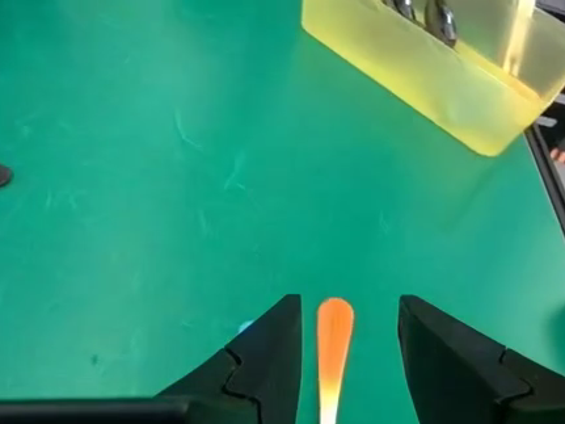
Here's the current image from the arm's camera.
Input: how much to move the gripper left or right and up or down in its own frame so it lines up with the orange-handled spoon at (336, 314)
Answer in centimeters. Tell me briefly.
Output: The gripper should go 0.4cm to the right and 7.3cm down.
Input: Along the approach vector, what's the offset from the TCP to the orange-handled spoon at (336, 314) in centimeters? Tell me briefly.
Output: Approximately 12.7cm.
